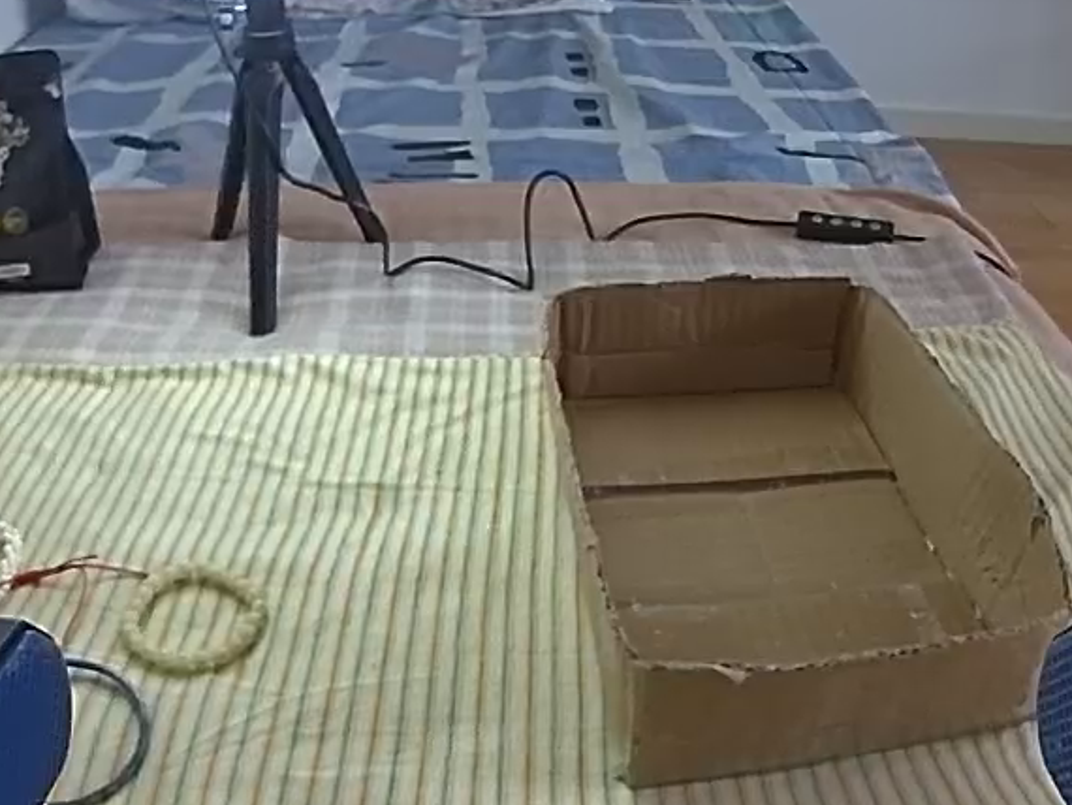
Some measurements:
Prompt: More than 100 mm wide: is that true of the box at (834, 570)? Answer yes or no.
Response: Yes

